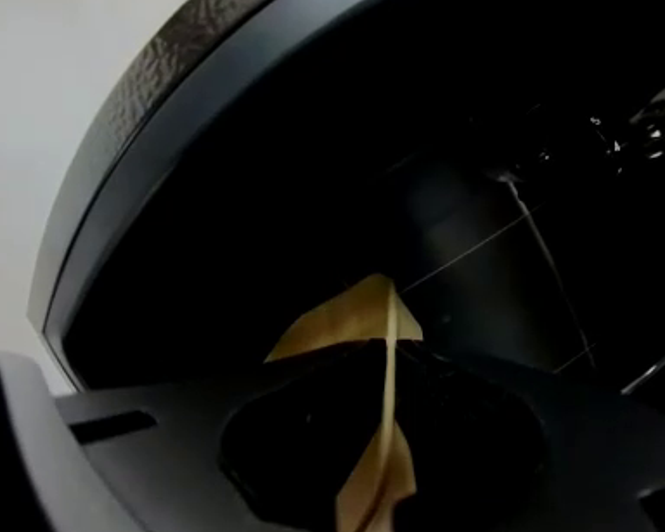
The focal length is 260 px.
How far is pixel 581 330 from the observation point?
309mm

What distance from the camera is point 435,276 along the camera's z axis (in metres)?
0.350

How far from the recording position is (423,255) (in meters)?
0.347

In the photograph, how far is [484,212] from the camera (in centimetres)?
30.3

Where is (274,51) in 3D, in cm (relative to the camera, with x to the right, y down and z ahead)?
(-1.4, -4.2, 4.3)

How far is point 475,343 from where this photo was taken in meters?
0.361

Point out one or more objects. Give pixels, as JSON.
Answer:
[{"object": "container", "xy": [352, 321]}]

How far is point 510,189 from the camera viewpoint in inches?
11.11

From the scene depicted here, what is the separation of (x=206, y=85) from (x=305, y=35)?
0.079ft

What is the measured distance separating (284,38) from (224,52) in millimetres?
14

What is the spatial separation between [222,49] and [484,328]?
1.379 feet

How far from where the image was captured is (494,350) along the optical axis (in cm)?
35.7

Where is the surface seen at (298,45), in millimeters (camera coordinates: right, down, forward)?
(-9, -42, 42)

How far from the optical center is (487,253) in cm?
31.9
